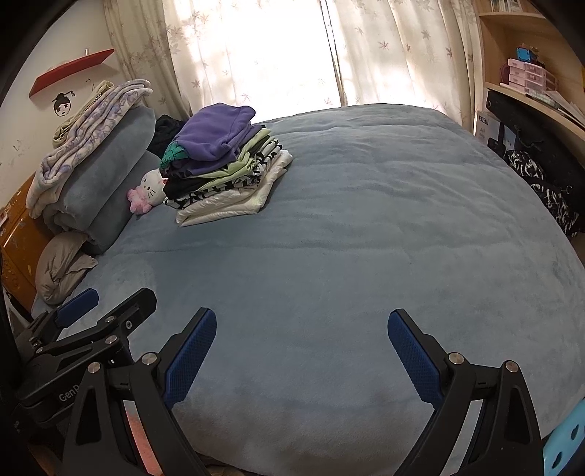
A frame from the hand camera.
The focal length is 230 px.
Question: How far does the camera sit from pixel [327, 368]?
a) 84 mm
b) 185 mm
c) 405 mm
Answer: b) 185 mm

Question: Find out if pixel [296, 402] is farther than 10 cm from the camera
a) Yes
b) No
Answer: a) Yes

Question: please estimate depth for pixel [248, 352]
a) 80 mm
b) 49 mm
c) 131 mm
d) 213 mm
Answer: d) 213 mm

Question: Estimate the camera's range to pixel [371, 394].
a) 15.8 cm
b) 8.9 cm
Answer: a) 15.8 cm

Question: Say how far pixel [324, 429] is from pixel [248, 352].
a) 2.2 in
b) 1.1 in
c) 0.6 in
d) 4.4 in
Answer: d) 4.4 in

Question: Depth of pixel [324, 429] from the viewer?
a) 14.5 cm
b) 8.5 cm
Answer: a) 14.5 cm

